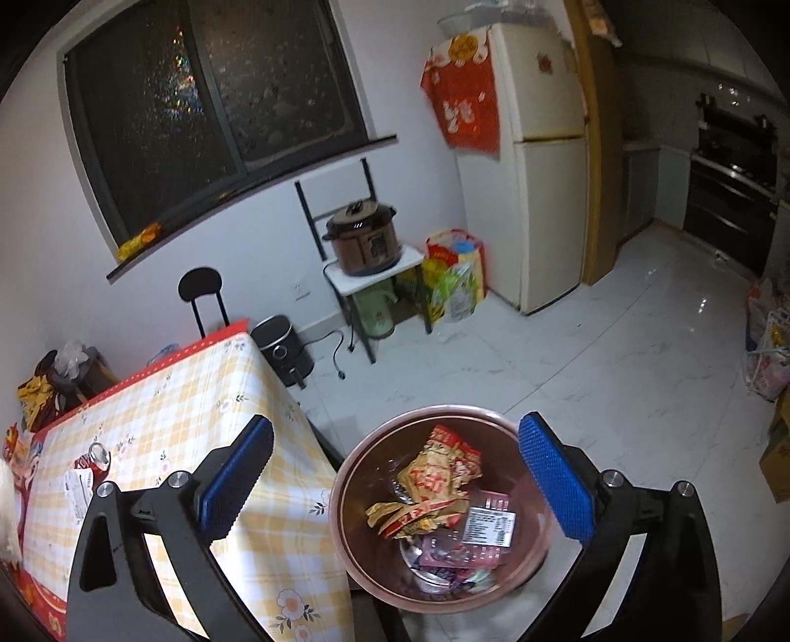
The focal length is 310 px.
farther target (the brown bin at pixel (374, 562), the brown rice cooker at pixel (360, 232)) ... The brown rice cooker.
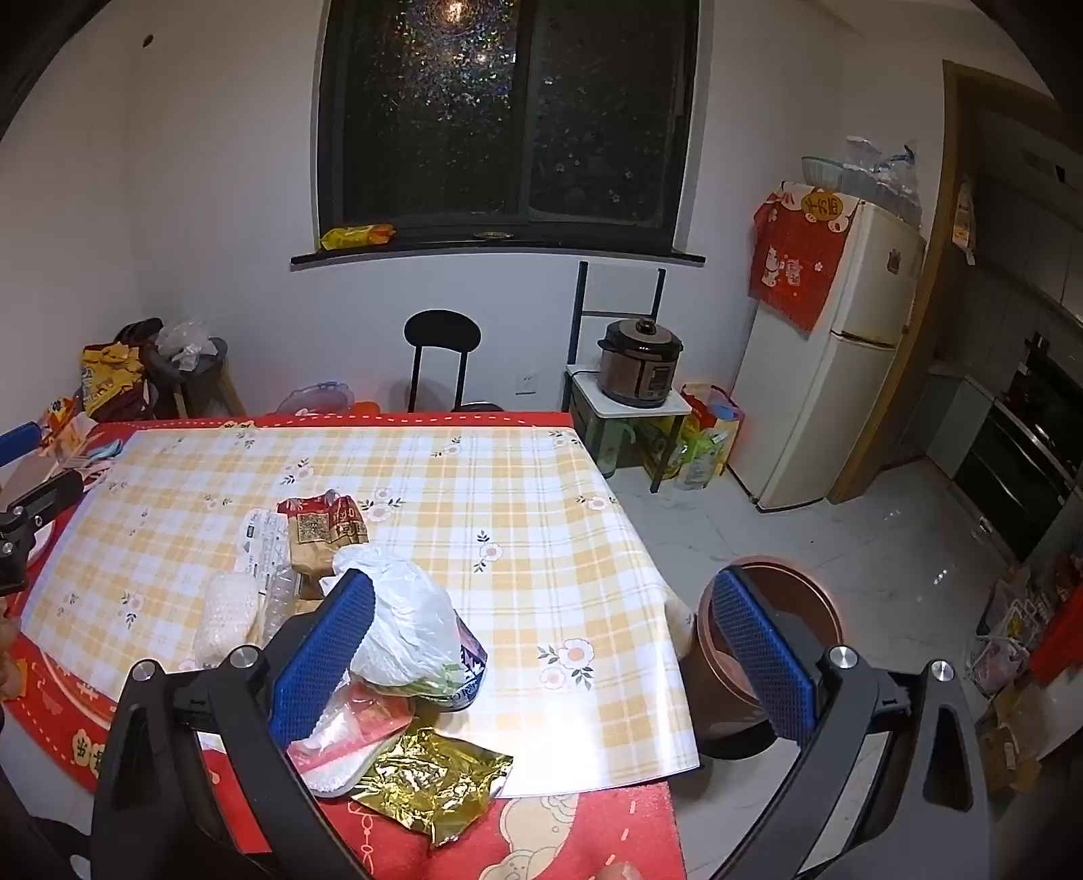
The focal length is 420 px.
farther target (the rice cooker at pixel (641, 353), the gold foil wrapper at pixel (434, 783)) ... The rice cooker.
